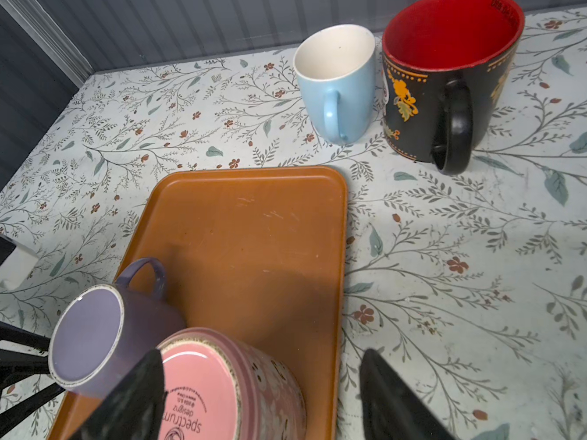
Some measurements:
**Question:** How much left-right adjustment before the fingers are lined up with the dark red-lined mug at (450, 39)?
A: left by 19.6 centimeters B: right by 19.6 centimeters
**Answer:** B

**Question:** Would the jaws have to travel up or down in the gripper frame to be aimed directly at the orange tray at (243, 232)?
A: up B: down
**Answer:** B

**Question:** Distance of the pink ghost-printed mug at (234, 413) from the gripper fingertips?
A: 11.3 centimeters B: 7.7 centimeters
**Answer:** B

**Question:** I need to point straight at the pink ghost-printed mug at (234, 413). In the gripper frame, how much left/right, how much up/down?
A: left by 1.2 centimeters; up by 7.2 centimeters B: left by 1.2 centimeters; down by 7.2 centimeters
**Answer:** B

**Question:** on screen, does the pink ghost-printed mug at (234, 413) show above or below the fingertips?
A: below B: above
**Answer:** A

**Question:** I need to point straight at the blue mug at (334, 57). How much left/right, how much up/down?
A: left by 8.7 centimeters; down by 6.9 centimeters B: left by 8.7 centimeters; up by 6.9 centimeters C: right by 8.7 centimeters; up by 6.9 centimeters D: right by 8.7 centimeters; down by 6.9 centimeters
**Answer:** C

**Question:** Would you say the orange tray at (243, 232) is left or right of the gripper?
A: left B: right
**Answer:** A

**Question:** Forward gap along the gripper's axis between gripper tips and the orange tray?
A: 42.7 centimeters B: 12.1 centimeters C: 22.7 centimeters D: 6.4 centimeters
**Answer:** C

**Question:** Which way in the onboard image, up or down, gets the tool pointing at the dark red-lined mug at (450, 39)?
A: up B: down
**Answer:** A

